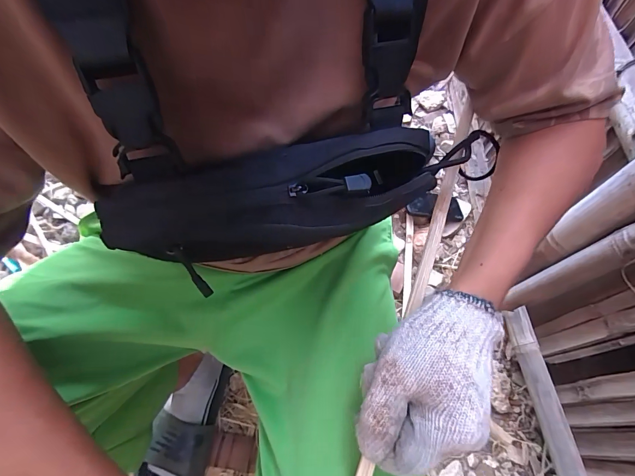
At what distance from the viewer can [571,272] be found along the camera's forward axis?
56.6cm

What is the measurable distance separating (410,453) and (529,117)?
12.91 inches

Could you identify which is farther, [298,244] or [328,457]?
[328,457]

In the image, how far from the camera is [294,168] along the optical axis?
0.228m

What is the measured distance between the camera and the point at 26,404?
0.703ft

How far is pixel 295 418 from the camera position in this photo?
31.5 cm

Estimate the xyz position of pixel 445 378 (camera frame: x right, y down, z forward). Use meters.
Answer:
(0.086, 0.095, 0.224)

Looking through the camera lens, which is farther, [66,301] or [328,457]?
[66,301]

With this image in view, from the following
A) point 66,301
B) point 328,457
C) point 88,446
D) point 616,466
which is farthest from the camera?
point 616,466

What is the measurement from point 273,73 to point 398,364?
0.729 feet

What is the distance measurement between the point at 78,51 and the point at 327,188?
0.151 m

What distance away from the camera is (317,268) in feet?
1.345

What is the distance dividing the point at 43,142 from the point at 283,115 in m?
0.159

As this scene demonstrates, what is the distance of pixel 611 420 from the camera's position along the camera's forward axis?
0.528 m

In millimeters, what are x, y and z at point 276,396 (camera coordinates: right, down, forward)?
(-44, 170, 356)

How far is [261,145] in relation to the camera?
0.856 ft

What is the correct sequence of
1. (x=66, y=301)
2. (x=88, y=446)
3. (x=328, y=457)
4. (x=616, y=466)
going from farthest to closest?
(x=616, y=466) → (x=66, y=301) → (x=328, y=457) → (x=88, y=446)

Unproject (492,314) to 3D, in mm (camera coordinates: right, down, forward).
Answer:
(127, 56, 242)

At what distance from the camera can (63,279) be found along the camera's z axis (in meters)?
0.350

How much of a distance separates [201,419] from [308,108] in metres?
0.561

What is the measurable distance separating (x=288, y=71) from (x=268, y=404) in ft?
1.048

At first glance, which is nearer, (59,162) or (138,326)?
(59,162)

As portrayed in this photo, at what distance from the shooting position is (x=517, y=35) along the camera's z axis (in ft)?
0.848
